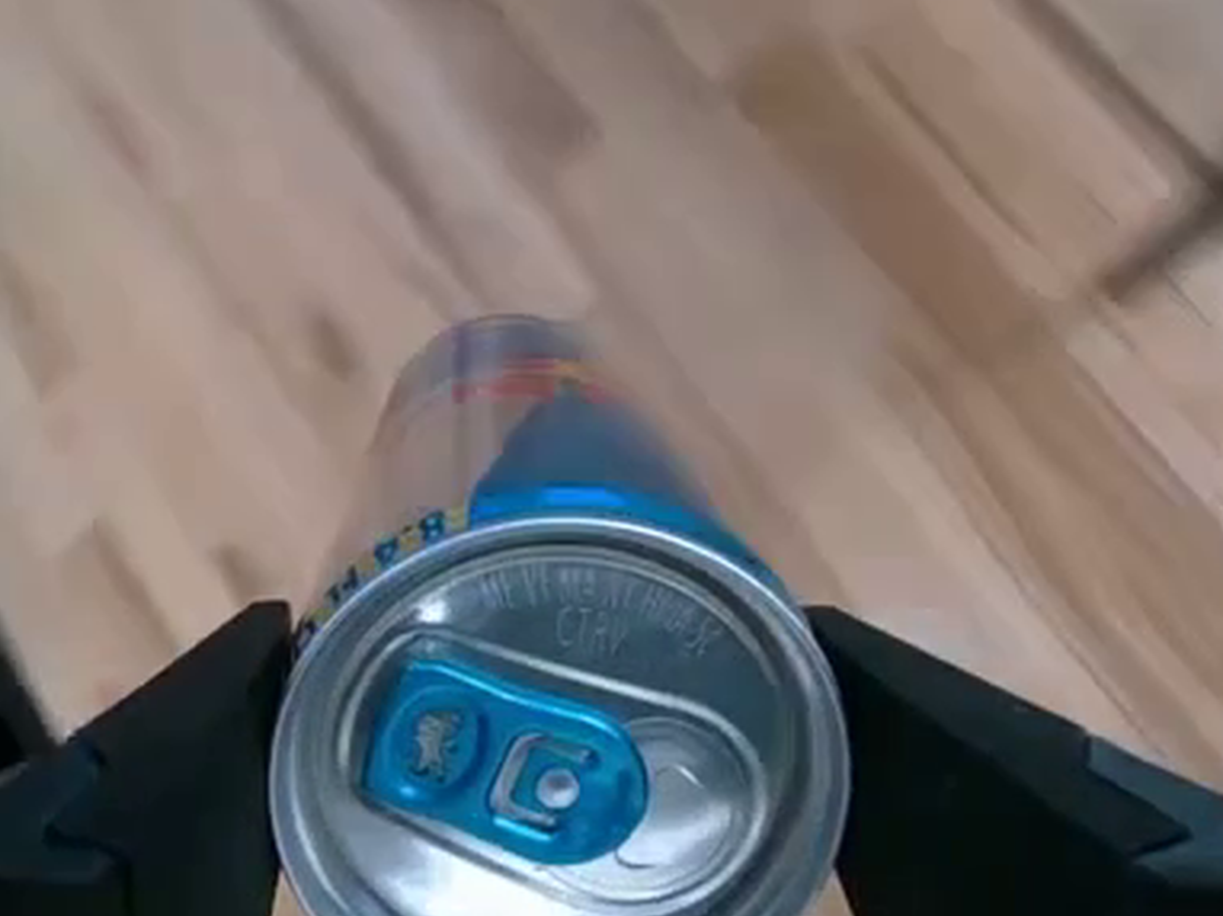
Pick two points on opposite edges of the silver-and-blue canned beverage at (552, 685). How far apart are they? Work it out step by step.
Real size ≈ 4.9 cm
Edge pixels: (299, 898), (731, 536)
Size in the image = √((731 - 299)² + (898 - 536)²) = 564 px
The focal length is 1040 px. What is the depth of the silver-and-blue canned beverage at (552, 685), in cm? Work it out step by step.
Depth = focal length · real size / size in the image = 1040 · 4.9 / 564 = 9.0 cm
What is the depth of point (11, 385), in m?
0.551
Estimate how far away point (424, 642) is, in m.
0.088
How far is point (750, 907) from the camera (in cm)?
8.9
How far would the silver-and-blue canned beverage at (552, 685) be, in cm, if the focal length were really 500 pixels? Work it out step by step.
Depth = focal length · real size / size in the image = 500 · 4.9 / 564 = 4.3 cm
